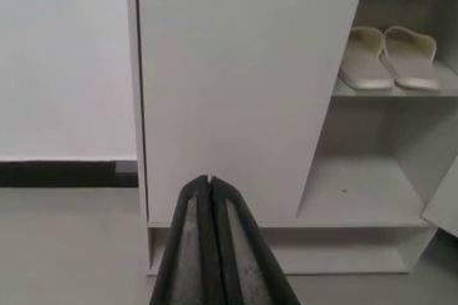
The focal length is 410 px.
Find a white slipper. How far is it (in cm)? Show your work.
Position in the image: (409, 47)
Edge pixels: (382, 58), (433, 58)
Size in the image = 433 - 382 = 51 px
True size ≈ 9.3 cm
Distance = focal length · true size / size in the image = 410 · 9.3 / 51 = 74.8 cm
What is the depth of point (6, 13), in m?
0.779
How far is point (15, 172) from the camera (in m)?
1.020
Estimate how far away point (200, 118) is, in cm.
60.3
